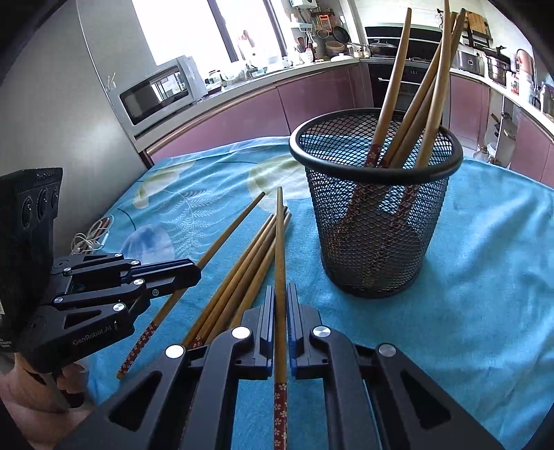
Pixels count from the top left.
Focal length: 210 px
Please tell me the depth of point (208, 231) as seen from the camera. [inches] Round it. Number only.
9
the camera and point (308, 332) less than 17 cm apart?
Yes.
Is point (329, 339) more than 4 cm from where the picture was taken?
Yes.
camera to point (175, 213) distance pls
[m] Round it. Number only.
0.28
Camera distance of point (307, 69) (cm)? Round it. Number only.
99
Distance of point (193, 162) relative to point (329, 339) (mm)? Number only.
418
